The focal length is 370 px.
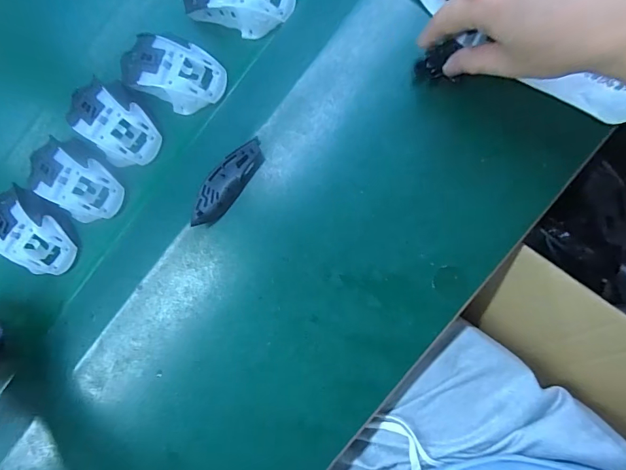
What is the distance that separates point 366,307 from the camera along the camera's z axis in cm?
34.9

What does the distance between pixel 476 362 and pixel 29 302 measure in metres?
0.474

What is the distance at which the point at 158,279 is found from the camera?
36.2cm

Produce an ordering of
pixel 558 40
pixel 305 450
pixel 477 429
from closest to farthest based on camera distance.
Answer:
pixel 558 40 → pixel 305 450 → pixel 477 429

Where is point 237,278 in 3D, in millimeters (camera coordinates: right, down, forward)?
(-76, 43, 363)

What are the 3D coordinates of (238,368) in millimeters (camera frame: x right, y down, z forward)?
(-73, 130, 356)

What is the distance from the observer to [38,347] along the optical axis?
0.370m

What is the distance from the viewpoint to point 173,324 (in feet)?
1.176

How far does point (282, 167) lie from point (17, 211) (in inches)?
10.97

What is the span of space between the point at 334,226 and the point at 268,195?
7.1 centimetres

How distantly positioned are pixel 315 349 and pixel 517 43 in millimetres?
283

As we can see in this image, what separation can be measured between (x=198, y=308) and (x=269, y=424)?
0.129 m

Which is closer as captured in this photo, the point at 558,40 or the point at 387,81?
the point at 558,40

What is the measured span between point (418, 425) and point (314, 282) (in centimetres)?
18.1

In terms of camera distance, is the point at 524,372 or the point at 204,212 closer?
the point at 204,212

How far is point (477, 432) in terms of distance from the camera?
37.8 centimetres

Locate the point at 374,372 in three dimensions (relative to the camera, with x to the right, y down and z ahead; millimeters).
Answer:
(53, 123, 340)

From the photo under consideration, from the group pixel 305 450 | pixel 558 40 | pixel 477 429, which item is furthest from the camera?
pixel 477 429

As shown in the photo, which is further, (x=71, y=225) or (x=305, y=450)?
(x=71, y=225)

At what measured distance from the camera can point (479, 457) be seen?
0.370 meters

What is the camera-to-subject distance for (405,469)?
0.389m

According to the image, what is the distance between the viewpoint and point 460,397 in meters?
0.389

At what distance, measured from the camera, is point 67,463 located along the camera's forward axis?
359mm
